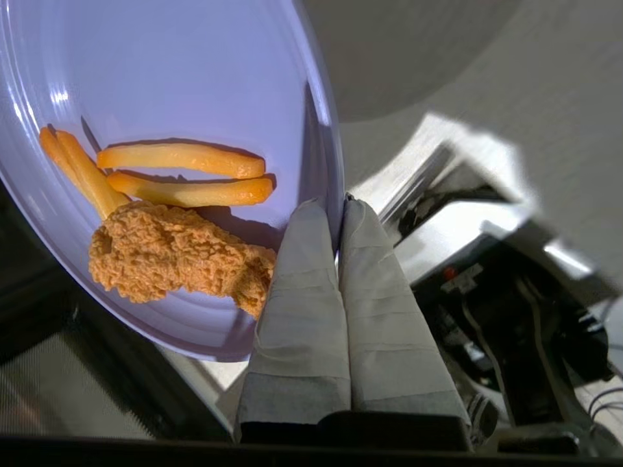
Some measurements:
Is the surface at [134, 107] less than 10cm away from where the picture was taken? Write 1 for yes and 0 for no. 0
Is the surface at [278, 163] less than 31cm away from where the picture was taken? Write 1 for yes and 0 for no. 1
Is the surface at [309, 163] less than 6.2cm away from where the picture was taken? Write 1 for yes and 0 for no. 0
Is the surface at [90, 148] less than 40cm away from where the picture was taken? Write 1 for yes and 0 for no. 1
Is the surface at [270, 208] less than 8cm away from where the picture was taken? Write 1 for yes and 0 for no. 0
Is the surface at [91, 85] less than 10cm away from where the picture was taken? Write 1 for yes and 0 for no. 0
